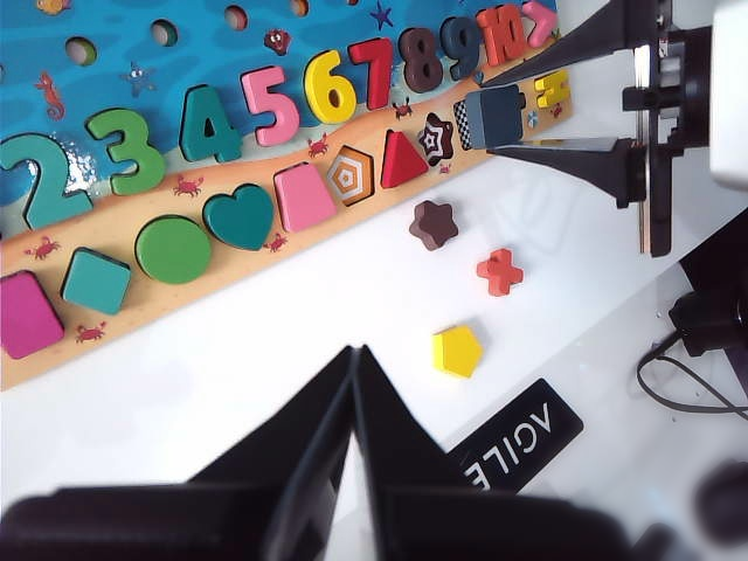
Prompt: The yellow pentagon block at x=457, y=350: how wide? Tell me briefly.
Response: The yellow pentagon block at x=457, y=350 is roughly 3.4 cm across.

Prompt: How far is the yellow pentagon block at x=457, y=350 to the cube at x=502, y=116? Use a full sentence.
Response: As the crow flies, the yellow pentagon block at x=457, y=350 to the cube at x=502, y=116 is 14.0 cm.

